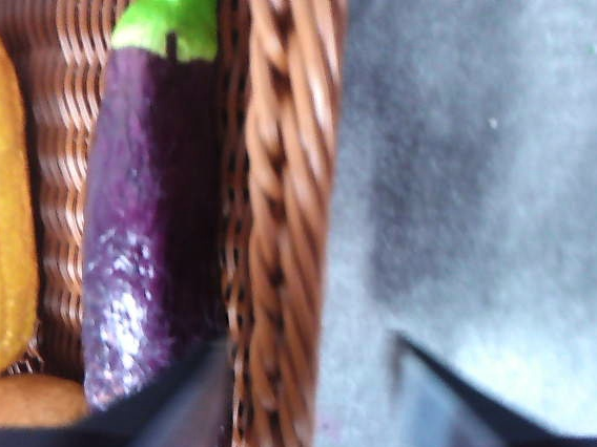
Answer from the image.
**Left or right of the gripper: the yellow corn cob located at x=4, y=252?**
left

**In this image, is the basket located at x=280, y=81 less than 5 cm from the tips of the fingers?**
no

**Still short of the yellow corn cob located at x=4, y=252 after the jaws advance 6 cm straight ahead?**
no

